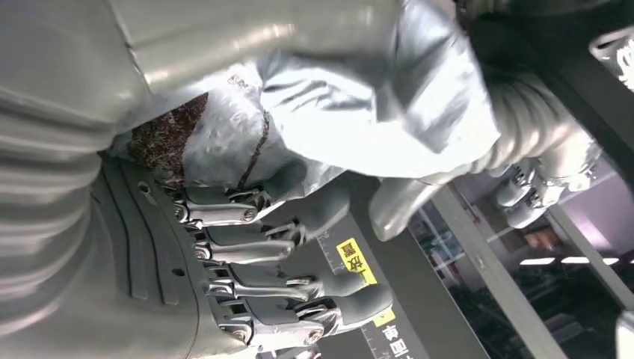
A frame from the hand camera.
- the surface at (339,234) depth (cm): 42
